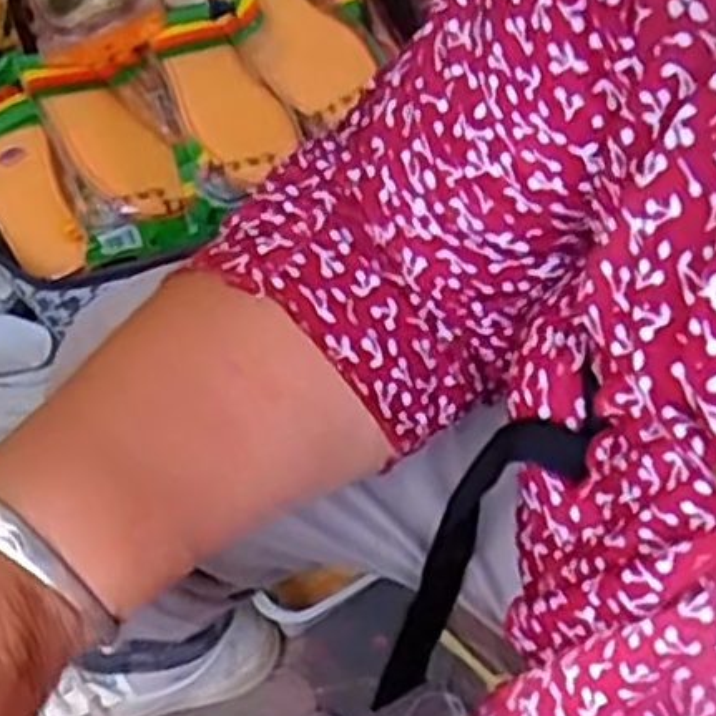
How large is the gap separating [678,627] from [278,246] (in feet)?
0.558

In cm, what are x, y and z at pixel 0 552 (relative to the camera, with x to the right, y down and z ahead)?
(-9.5, 5.1, 28.7)

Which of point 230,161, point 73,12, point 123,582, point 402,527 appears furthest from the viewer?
point 73,12

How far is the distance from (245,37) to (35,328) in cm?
27.1

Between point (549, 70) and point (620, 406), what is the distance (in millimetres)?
88

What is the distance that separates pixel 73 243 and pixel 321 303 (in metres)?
0.366

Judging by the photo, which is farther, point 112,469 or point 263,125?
point 263,125

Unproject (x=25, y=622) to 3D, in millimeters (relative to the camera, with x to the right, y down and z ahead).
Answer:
(-85, 68, 278)

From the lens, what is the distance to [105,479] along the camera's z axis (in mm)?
306

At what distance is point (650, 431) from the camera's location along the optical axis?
27.6cm

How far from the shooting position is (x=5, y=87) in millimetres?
728

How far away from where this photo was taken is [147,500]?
1.018ft

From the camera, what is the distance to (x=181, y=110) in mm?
692

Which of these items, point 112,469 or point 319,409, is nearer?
point 112,469

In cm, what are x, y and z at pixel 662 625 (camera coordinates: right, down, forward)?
(7.3, 6.4, 26.5)

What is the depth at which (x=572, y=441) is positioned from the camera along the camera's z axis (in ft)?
1.102

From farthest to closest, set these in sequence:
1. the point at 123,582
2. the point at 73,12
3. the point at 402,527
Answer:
1. the point at 73,12
2. the point at 402,527
3. the point at 123,582

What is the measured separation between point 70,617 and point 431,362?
14.7cm

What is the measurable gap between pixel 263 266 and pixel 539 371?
0.094 metres

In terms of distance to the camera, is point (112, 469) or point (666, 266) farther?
point (112, 469)

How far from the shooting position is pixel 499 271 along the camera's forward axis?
34.8cm

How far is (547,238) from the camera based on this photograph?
1.076 feet

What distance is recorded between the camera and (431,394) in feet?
1.228
